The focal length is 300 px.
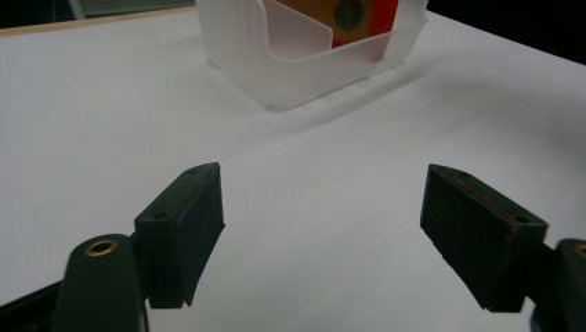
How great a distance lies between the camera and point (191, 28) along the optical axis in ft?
1.212

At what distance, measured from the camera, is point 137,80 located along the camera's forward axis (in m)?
0.275

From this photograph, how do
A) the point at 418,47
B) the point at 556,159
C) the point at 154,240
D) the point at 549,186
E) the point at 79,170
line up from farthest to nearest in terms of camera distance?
the point at 418,47 → the point at 556,159 → the point at 549,186 → the point at 79,170 → the point at 154,240

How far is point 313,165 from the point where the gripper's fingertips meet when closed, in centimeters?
11.0

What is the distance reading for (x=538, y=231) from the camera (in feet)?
0.218

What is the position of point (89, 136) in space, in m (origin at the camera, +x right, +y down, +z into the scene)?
(-0.148, -0.021, 0.217)

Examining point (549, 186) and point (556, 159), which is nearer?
point (549, 186)

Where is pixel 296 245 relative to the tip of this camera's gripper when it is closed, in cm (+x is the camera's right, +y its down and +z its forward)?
(-0.8, 4.0, 6.1)

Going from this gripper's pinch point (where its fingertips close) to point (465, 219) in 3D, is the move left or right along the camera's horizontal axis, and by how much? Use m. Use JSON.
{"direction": "right", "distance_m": 0.037}

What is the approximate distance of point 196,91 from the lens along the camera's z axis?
273 mm

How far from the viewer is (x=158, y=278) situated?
0.222ft

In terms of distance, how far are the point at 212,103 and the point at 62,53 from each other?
0.171 metres

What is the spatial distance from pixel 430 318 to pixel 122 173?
0.202 m

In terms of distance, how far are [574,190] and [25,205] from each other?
1.263ft

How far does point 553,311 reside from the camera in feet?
0.205

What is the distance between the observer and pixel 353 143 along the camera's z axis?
24.5cm

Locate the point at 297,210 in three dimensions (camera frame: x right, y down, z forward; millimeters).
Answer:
(4, 29, 191)

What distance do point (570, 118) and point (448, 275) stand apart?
0.925ft

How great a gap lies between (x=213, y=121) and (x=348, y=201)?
0.416ft

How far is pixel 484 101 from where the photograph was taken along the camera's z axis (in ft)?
1.059

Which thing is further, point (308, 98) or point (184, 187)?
point (308, 98)

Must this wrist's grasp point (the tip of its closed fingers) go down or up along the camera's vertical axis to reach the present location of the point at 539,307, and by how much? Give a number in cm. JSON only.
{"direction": "down", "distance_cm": 2.5}

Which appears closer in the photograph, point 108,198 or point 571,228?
point 108,198

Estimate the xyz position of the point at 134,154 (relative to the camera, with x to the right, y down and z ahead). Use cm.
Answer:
(-11.1, -0.8, 21.0)

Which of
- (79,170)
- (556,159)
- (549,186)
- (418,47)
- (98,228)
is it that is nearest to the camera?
(98,228)

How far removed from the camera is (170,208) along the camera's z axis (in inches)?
2.75

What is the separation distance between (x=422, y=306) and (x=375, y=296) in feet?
0.082
